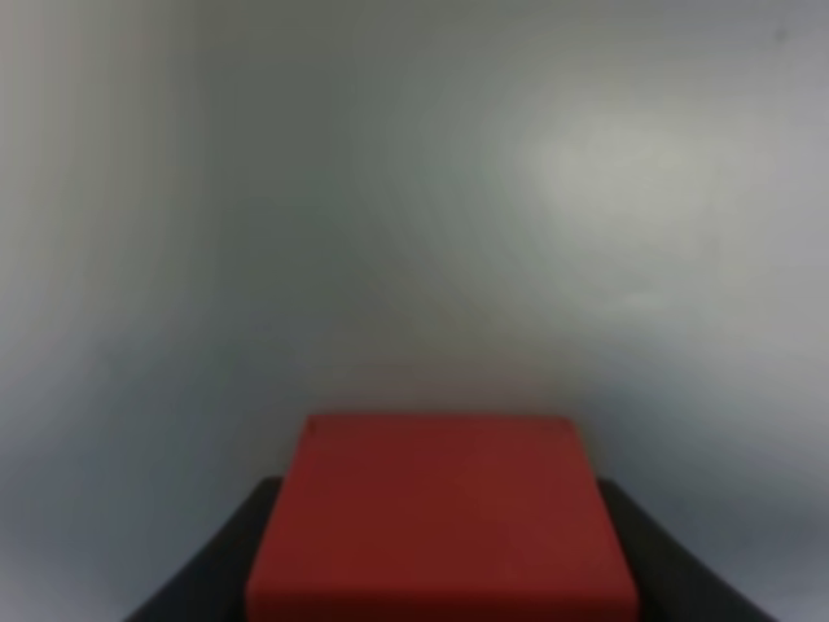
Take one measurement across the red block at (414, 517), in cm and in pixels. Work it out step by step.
Physical span ≈ 4.2 cm
Opposite edges: (271, 517), (608, 517)
Apparent span = 608 − 271 = 337 px
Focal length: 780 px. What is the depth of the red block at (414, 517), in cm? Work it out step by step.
Depth = focal length × physical span / apparent span = 780 × 4.2 / 337 = 9.7 cm
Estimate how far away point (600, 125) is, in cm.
10.8
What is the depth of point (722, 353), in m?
0.118
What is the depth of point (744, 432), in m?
0.122
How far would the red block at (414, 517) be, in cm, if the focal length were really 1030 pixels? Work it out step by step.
Depth = focal length × physical span / apparent span = 1030 × 4.2 / 337 = 12.8 cm
